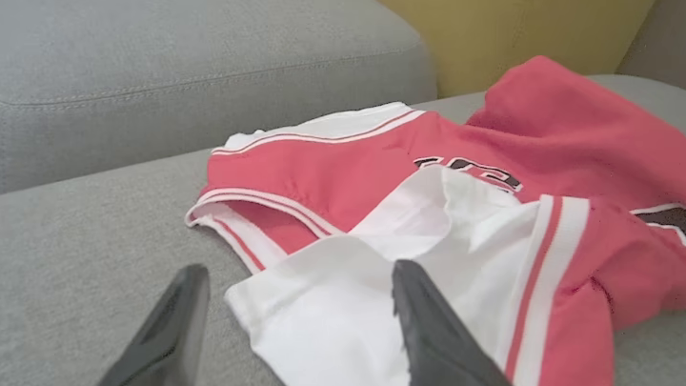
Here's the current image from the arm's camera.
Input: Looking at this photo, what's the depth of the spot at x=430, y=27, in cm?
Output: 70.5 cm
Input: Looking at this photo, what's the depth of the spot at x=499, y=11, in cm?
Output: 62.6 cm
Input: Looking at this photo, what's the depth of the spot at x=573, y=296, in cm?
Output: 18.3 cm
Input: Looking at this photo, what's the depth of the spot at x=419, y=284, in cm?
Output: 9.7 cm
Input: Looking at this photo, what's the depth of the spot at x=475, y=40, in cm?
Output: 65.6 cm
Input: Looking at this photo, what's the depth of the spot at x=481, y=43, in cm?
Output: 65.3 cm
